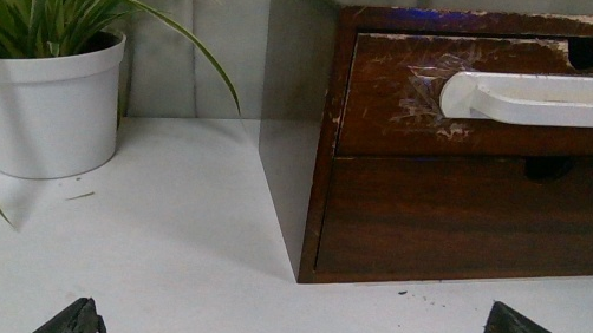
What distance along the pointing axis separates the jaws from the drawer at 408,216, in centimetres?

23 cm

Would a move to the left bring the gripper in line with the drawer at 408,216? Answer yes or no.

no

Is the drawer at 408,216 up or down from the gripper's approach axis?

down

